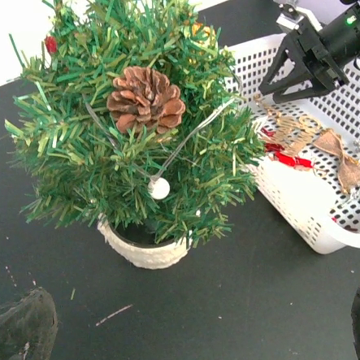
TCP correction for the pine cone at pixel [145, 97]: left: 34 millimeters and up: 45 millimeters
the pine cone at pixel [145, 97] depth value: 174 millimeters
